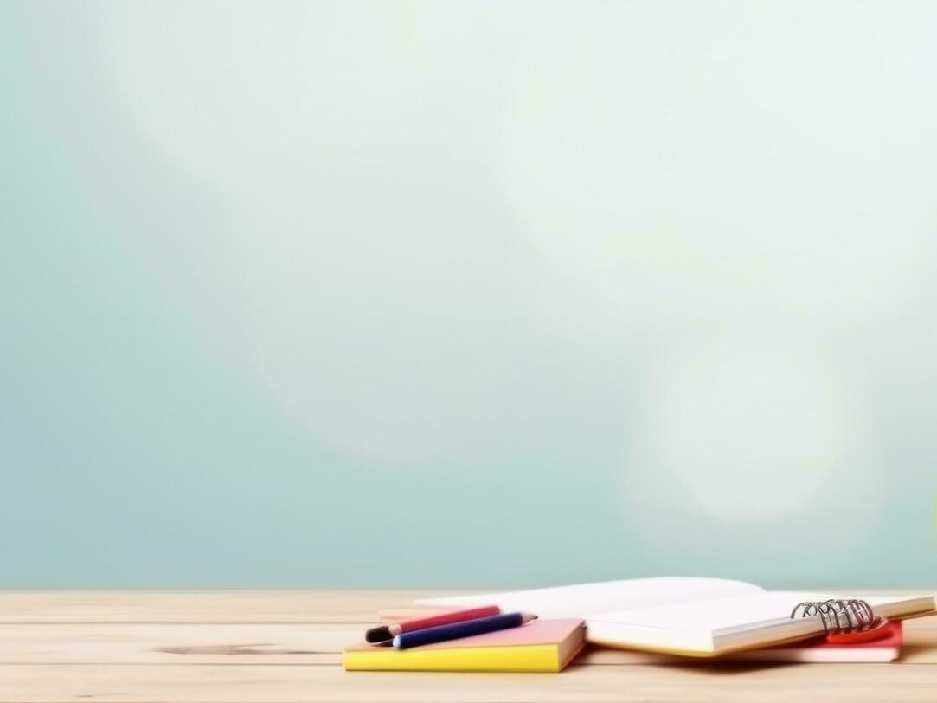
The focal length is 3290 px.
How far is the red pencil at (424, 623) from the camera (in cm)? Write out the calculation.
Edges: (364, 639), (495, 605)
Real span parallel to the image plane ≈ 7.3 cm
Span in the image = √((495 − 364)² + (639 − 605)²) = 135 px
Depth = focal length × real span / span in the image = 3290 × 7.3 / 135 = 177.9 cm
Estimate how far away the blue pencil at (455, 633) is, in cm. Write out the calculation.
Edges: (391, 643), (535, 616)
Real span parallel to the image plane ≈ 7.8 cm
Span in the image = √((535 − 391)² + (643 − 616)²) = 147 px
Depth = focal length × real span / span in the image = 3290 × 7.8 / 147 = 174.6 cm
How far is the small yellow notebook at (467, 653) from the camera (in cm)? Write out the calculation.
Edges: (350, 647), (585, 645)
Real span parallel to the image plane ≈ 12.4 cm
Span in the image = √((585 − 350)² + (647 − 645)²) = 235 px
Depth = focal length × real span / span in the image = 3290 × 12.4 / 235 = 173.6 cm
